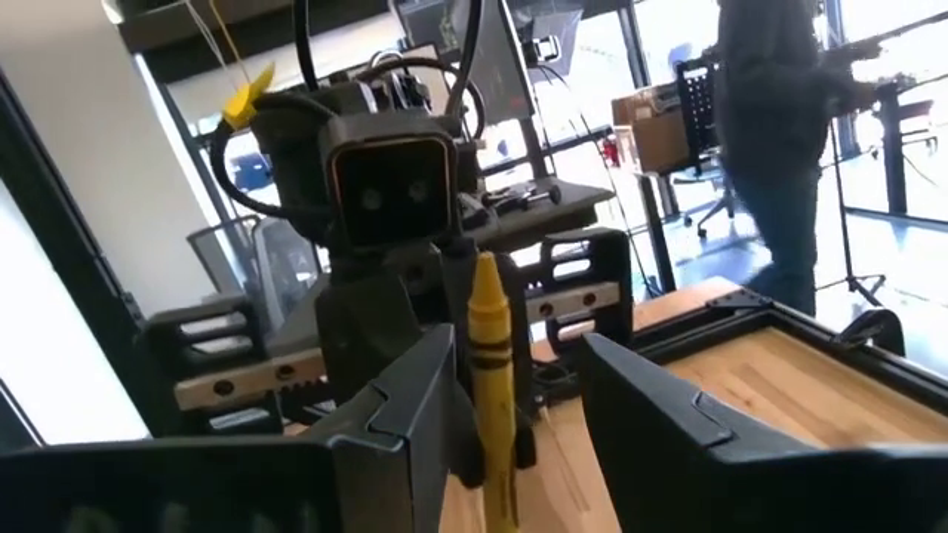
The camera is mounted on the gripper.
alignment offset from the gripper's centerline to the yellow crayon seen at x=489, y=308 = 0.9 cm to the left; 1.4 cm up.
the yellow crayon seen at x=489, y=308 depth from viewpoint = 9.6 cm.
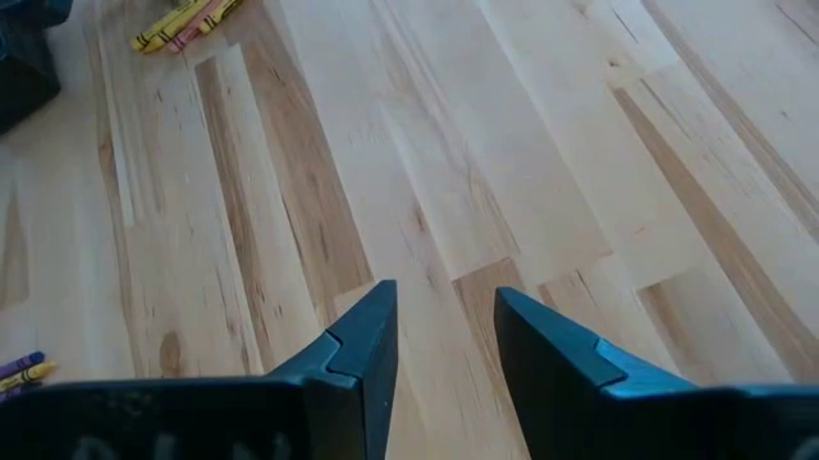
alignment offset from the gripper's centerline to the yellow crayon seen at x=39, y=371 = 28.5 cm to the left; 14.6 cm down.
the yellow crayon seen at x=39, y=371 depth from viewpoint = 29.9 cm.
